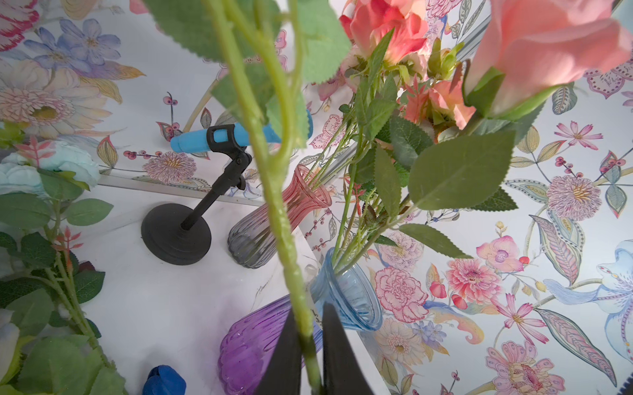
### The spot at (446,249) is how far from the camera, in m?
0.174 m

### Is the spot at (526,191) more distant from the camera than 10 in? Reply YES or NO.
YES

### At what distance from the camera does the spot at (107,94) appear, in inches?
11.6 in

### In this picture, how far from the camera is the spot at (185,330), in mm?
304 mm

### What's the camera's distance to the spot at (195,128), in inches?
15.7 in

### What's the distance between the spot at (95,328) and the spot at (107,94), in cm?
26.8 cm

